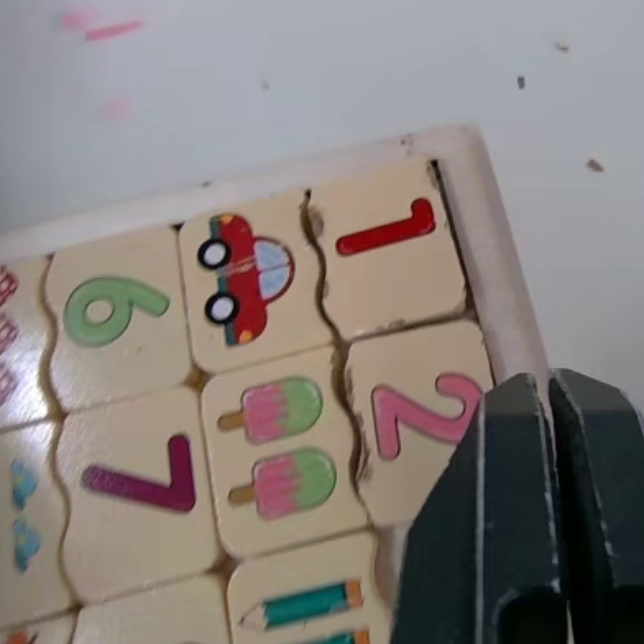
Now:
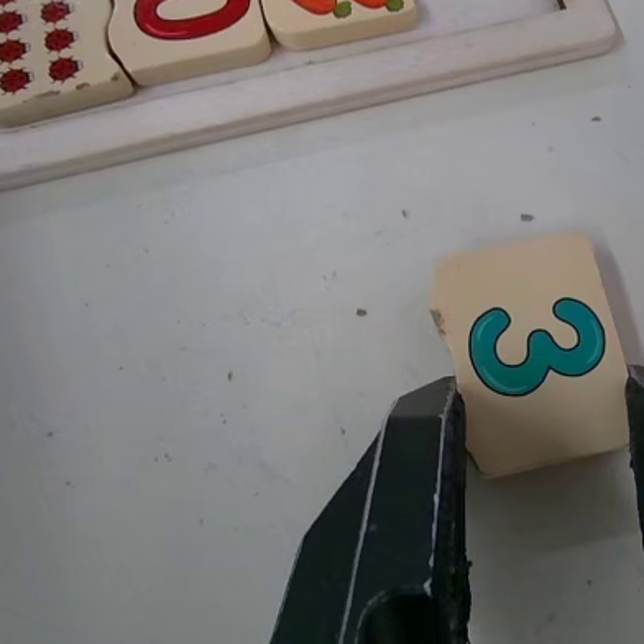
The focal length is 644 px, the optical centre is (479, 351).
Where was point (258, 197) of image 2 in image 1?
out of view
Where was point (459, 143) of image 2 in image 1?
out of view
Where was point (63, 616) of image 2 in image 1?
out of view
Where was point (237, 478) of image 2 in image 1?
out of view
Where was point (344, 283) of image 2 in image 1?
out of view
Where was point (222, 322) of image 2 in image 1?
out of view
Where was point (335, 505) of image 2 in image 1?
on the gripper
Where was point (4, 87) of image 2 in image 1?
out of view
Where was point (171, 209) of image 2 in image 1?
out of view
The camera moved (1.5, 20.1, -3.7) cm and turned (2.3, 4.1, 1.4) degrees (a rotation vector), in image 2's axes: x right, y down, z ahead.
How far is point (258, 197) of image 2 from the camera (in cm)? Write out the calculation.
Same point in image 1: out of view, so can't triangulate
Depth by eye ~ 11.4 cm
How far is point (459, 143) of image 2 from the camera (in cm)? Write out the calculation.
Same point in image 1: out of view, so can't triangulate
Depth by eye ~ 11.8 cm
